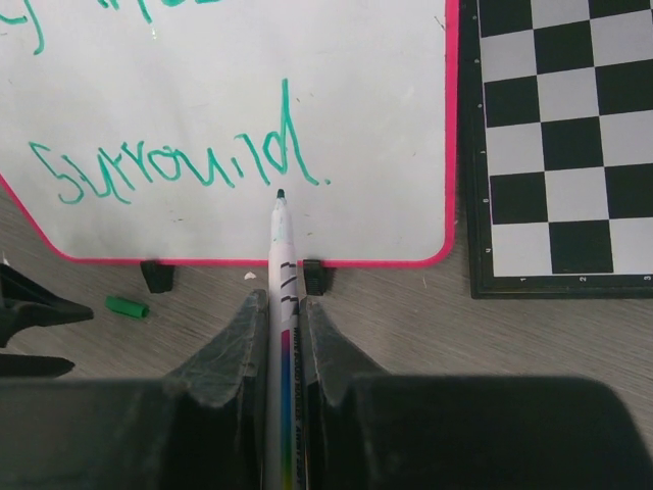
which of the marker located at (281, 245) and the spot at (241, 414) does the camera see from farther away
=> marker located at (281, 245)
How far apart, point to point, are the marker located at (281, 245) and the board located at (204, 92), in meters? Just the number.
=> 0.149
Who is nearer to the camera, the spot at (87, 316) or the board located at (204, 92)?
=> board located at (204, 92)
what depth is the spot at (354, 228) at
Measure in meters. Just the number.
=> 0.306
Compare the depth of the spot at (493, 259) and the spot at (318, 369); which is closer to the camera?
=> spot at (318, 369)
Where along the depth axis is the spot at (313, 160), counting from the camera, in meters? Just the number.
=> 0.277
